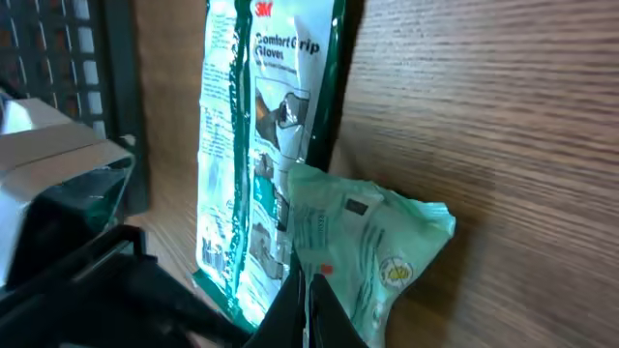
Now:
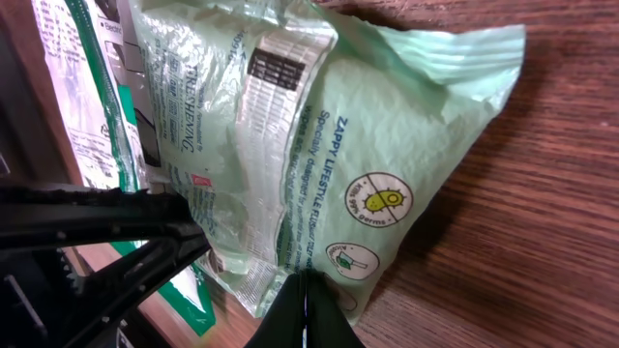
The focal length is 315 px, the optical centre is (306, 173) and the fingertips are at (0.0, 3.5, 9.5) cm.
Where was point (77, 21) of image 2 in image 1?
[233, 133]
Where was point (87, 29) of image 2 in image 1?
[242, 145]
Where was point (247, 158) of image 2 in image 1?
[345, 251]
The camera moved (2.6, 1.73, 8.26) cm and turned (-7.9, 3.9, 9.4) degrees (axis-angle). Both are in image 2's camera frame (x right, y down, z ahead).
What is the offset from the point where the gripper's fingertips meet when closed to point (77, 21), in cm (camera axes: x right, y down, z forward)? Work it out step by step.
Match in image 1: (233, 133)
Lens distortion: small
Without the rotation = (233, 133) rotated by (7.9, -3.9, -9.4) degrees = (198, 102)
Disparity in x = 198 - 77 = 121 px
Pixels from centre = 198 - 306 = -108 px
Depth = (focal length * move right - pixels from centre * move ahead) / disparity = (315 * 2.6 - (-108) * 8.26) / 121 = (819 - (-892.08)) / 121 = 1711.08 / 121 = 14.1 cm
Right of the camera ~ -10.4 cm
Down from the camera ~ -6.9 cm
Offset = (right, down, depth) - fingertips = (-10.4, -6.9, 14.1) - (0.0, 3.5, 9.5) = (-10.4, -10.4, 4.6) cm
Between the fingers? no
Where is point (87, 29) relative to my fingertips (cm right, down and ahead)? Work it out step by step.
Match in image 1: (242, 145)
Lens distortion: small
Without the rotation = (242, 145) rotated by (7.9, -3.9, -9.4) degrees = (210, 113)
Disparity in x = 210 - 87 = 123 px
Pixels from centre = 210 - 306 = -96 px
Depth = (focal length * move right - pixels from centre * move ahead) / disparity = (315 * 2.6 - (-96) * 8.26) / 123 = (819 - (-792.96)) / 123 = 1611.96 / 123 = 13.1 cm
Right of the camera = (x - centre x) * depth / focal length = (87 - 306) * 13.1 / 315 = -9.1 cm
Down from the camera = (y - centre y) * depth / focal length = (29 - 173) * 13.1 / 315 = -6.0 cm
Offset = (right, down, depth) - fingertips = (-9.1, -6.0, 13.1) - (0.0, 3.5, 9.5) = (-9.1, -9.5, 3.6) cm
Between the fingers? no
